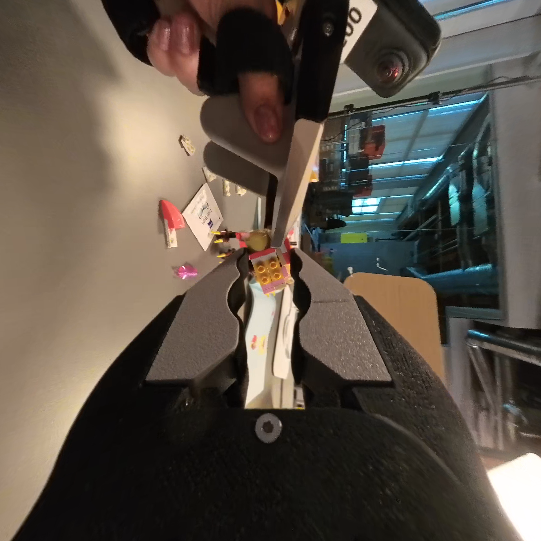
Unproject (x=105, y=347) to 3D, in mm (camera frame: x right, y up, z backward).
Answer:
(-107, -50, -147)

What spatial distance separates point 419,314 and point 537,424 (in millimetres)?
3283

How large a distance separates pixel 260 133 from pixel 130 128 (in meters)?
0.113

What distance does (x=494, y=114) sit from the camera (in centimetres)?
250.4

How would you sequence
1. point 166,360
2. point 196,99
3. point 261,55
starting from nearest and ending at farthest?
point 166,360
point 261,55
point 196,99

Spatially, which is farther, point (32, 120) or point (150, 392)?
point (32, 120)

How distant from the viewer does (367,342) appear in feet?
0.244

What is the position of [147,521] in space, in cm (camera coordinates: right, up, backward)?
(-2.1, -4.3, -3.8)

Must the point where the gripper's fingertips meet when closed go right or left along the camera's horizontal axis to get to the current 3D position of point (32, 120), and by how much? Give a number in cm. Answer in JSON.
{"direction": "left", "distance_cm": 11.7}

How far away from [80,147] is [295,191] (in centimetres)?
12.7

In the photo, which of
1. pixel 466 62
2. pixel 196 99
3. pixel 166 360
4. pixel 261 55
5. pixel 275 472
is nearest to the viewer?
pixel 275 472

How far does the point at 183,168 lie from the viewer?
0.704ft

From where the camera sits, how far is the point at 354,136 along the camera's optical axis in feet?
11.267

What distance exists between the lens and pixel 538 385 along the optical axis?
258.5 cm

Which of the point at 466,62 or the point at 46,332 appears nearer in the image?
the point at 46,332

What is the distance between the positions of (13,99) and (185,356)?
14.5cm

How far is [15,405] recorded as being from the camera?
10.8cm

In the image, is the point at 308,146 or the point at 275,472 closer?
the point at 275,472

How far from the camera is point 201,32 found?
114 mm

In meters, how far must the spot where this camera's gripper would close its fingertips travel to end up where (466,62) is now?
3.929

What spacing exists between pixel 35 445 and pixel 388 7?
0.308 m

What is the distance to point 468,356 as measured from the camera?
334.5cm

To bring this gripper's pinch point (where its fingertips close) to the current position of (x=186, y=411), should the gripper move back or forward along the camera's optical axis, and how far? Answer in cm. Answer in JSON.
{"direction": "back", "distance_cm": 9.5}

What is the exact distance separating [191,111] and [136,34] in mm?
109

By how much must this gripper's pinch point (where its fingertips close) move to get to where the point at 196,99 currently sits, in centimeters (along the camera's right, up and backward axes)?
(-7.5, 16.1, -7.9)

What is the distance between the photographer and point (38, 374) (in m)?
0.115

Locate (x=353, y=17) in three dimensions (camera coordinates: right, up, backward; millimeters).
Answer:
(52, 158, -142)
